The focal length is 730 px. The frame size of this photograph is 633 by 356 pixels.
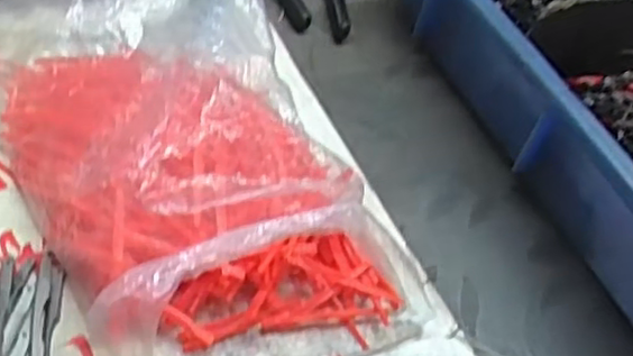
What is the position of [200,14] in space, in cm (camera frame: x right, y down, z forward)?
(-7.3, -10.2, 46.4)

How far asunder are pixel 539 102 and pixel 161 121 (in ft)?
0.77

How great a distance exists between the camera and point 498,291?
0.44m

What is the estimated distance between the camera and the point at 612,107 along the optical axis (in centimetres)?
46.8

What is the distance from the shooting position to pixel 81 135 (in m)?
0.42

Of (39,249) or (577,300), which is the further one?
(577,300)

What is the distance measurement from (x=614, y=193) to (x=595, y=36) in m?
0.14

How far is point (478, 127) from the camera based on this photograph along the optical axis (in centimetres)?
53.5

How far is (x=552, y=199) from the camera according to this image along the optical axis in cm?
47.1

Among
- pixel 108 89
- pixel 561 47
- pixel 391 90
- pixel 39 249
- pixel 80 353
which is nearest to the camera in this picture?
pixel 80 353

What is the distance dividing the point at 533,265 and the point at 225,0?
254mm

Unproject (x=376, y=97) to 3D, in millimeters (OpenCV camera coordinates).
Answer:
(43, -58, 542)

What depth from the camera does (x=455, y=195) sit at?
0.49 metres

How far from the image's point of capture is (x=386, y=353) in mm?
392

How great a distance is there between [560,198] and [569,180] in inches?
0.65

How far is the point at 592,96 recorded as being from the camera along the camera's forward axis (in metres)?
0.47

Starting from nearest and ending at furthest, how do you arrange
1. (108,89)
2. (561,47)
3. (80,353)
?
(80,353)
(108,89)
(561,47)

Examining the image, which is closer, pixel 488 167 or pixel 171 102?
pixel 171 102

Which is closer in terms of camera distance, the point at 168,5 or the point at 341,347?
the point at 341,347

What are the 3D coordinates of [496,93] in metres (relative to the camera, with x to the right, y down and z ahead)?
(0.122, -0.057, 0.512)

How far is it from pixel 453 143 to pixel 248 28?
16.5cm

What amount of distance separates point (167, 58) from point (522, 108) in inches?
8.92

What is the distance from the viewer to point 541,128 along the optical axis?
18.41 inches
